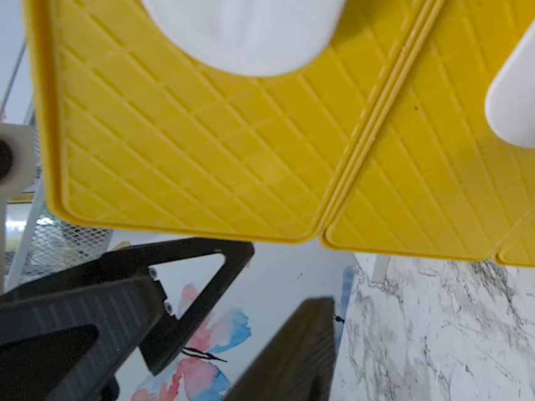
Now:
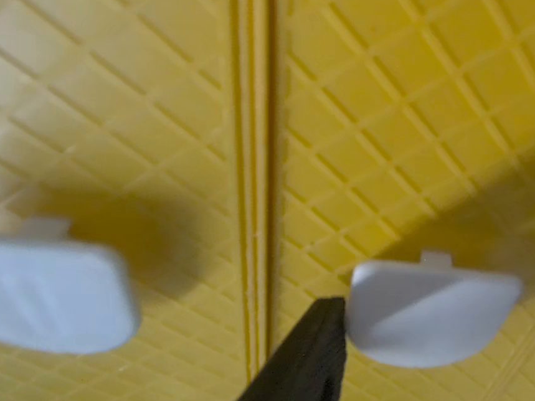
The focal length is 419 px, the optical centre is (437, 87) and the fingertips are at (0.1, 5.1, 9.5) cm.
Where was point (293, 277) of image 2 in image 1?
[441, 43]
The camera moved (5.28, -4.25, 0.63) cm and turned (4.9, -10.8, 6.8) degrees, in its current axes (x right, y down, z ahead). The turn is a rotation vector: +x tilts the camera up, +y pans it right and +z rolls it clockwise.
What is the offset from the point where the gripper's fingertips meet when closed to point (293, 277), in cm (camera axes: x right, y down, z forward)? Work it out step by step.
Same point in image 1: (441, 43)
Lens distortion: small
Without the rotation = (441, 43) rotated by (-4.9, 10.8, -6.8) degrees = (517, 74)
Disparity in x = 517 - 293 = 224 px
Pixels from centre = 517 - 437 = 80 px
Depth = (focal length * move right - pixels from centre * move ahead) / disparity = (419 * 5.28 - 80 * 0.63) / 224 = (2212.32 - 50.4) / 224 = 2161.92 / 224 = 9.7 cm
Right of the camera ≈ -3.3 cm
Down from the camera ≈ 4.1 cm
From the fingertips = (right, down, depth) - fingertips = (-3.3, 4.1, 9.7) - (0.1, 5.1, 9.5) = (-3.4, -1.0, 0.2) cm
Between the fingers? maybe
